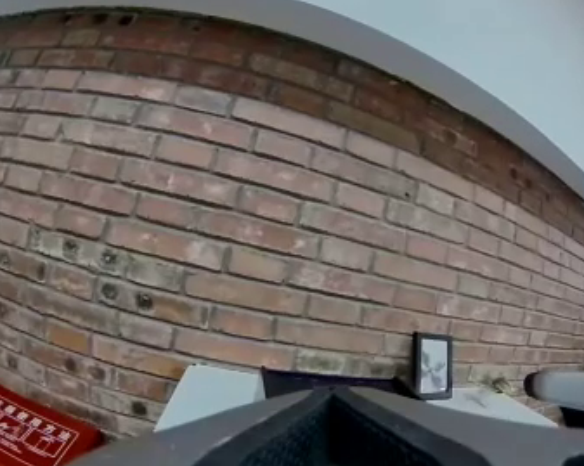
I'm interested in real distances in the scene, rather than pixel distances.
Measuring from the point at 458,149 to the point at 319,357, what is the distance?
1.951 ft

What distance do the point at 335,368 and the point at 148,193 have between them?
511 mm

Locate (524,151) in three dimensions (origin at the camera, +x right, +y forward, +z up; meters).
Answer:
(0.691, 0.598, 0.262)

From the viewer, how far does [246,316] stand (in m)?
0.485

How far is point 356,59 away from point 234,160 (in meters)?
0.364

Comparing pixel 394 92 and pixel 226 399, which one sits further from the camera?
pixel 394 92

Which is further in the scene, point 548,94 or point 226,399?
point 548,94

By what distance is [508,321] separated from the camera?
568 millimetres

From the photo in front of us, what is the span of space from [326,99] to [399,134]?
0.179 meters

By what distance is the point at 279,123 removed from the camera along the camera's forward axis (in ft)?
1.672

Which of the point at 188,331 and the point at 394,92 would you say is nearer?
the point at 188,331

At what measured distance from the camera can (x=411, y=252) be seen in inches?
21.06

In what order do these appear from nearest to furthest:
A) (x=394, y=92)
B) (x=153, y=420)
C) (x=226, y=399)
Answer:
1. (x=226, y=399)
2. (x=153, y=420)
3. (x=394, y=92)

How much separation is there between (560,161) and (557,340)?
0.626 metres

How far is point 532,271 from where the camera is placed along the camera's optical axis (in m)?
0.588

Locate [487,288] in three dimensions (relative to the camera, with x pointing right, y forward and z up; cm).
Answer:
(50.9, 56.1, -14.1)

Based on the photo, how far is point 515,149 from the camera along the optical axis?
1.944 feet

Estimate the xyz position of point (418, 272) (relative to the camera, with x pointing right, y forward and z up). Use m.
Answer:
(0.281, 0.535, -0.088)

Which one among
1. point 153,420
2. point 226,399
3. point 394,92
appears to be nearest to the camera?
point 226,399

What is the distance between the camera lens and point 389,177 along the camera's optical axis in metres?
0.535

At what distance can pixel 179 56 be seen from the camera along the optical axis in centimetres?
48.9

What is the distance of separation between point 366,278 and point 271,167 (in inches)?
11.61

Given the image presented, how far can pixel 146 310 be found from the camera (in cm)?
46.1
